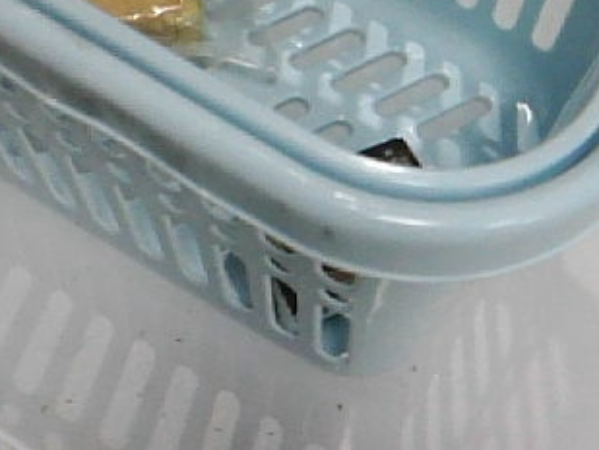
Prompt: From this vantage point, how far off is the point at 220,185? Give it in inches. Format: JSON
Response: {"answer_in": 7.9}

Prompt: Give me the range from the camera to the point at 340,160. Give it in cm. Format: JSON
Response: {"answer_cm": 19.2}

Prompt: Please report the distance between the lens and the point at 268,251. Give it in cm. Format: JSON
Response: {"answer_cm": 28.1}

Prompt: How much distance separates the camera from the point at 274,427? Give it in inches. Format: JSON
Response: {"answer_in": 14.0}

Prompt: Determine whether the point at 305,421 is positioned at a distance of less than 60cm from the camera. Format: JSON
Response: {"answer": true}

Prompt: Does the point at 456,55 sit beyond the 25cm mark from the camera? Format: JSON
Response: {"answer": true}

